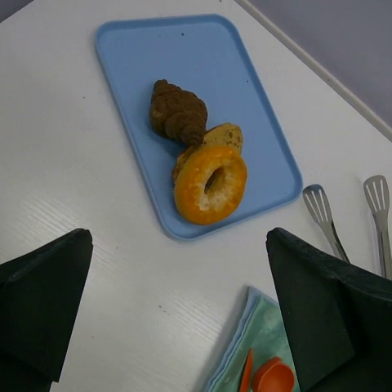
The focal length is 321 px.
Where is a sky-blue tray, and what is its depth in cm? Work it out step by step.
Position in the image: (206, 49)
Edge pixels: (163, 19), (238, 220)
Apparent span = √((238 - 163)² + (220 - 19)²) = 215 px
Physical span ≈ 30.3 cm
Distance from the camera = focal length · physical span / apparent span = 321 · 30.3 / 215 = 45.2 cm
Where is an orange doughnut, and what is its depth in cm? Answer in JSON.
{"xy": [210, 184], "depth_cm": 38.0}
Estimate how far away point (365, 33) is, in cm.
48.7
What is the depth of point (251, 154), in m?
0.445
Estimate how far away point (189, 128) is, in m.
0.347
